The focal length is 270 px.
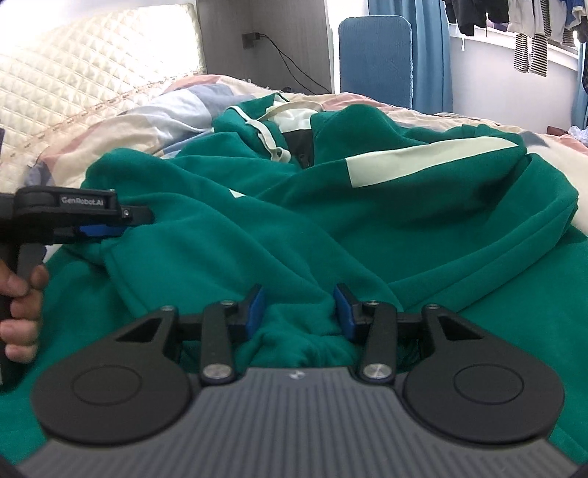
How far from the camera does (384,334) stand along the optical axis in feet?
0.24

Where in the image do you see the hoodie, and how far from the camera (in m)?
(331,221), 0.194 m

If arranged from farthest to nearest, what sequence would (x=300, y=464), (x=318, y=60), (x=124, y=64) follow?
(x=318, y=60) → (x=124, y=64) → (x=300, y=464)

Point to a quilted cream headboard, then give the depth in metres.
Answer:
(92,67), 0.558 metres

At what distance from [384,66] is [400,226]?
1.13 metres

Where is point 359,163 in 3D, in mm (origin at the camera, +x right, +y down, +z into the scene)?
(43, -49, 190)

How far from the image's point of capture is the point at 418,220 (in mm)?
192

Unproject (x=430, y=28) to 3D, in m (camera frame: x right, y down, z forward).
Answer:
(0.876, -1.365, 1.307)

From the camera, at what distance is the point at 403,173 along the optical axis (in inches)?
7.29

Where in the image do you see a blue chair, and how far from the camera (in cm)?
(374,59), 101.6 cm

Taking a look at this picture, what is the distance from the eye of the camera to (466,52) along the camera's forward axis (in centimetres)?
147.2

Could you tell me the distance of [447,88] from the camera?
1519 mm

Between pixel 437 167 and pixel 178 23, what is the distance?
1144 mm

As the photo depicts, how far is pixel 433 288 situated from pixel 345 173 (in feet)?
0.33

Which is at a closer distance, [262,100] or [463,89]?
[262,100]

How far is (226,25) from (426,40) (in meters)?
1.30

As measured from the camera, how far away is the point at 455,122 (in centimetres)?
49.3

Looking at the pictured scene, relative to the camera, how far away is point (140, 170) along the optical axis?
17.1 centimetres

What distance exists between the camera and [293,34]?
3.613 feet

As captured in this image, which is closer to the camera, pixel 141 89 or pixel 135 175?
pixel 135 175
